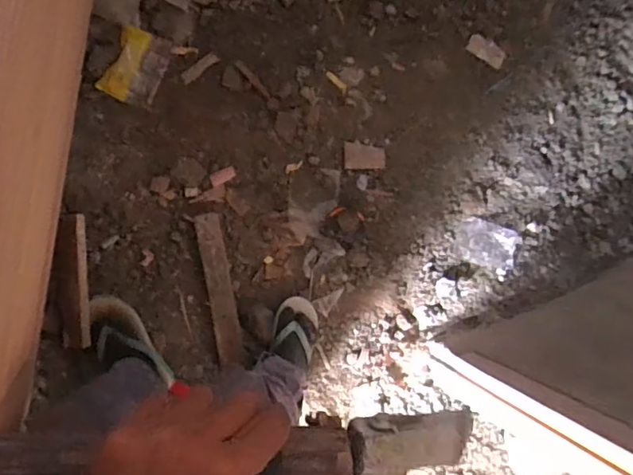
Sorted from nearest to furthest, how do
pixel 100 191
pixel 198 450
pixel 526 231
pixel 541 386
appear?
pixel 198 450
pixel 541 386
pixel 100 191
pixel 526 231

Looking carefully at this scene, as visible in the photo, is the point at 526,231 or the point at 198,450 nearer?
the point at 198,450

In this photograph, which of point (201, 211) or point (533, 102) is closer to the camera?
point (201, 211)

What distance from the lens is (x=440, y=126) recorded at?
119.0cm

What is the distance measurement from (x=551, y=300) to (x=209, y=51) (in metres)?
0.914

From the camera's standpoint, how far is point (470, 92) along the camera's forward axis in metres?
1.200

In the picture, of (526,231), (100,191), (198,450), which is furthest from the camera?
(526,231)

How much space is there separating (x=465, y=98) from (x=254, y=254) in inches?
23.85

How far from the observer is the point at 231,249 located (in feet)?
3.647

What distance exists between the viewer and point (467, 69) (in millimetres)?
1201

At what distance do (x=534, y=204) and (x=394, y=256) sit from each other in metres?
0.352

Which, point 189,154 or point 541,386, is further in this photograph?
point 189,154

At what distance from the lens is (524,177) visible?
1201 mm

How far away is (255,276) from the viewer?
1120 millimetres

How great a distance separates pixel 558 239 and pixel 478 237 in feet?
0.639

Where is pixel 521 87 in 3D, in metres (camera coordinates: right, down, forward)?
(0.480, -0.352, 1.209)

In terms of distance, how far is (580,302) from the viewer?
1083 millimetres

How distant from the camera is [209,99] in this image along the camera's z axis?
111.0cm

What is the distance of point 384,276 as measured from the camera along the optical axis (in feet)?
3.788

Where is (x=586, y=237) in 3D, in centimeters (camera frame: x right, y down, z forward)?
(63.6, 0.1, 121.4)

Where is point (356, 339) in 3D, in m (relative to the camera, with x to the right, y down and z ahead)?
(0.089, 0.229, 1.156)

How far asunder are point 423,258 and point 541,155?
0.379m
